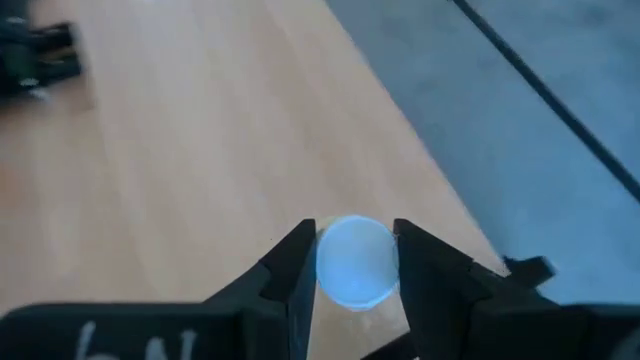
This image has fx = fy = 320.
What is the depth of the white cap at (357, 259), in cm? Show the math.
Physical size ~ 2.7 cm
Edge pixels: (357, 215), (357, 310)
Size in pixels = 310 - 215 = 95 px
Distance from the camera = focal length * physical size / size in pixels = 320 * 2.7 / 95 = 9.1 cm
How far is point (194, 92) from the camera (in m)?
0.235
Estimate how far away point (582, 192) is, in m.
1.266
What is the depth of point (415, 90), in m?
1.416
